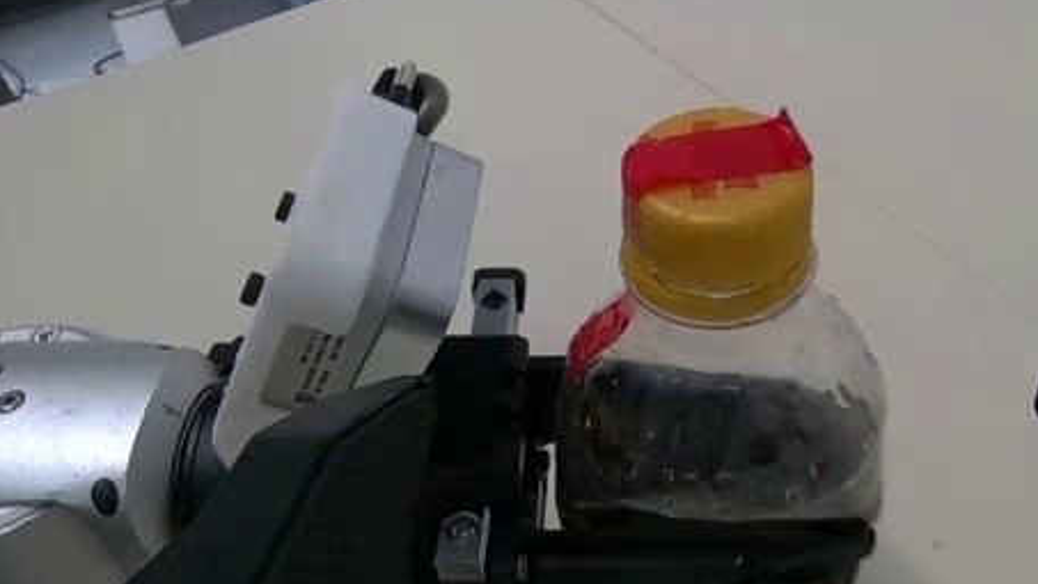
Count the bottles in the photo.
There is one bottle.
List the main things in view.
Bottle, robot arm, gripper, table
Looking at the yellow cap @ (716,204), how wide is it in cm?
2.8cm
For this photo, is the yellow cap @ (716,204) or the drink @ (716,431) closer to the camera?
the yellow cap
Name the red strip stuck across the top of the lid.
Red tape
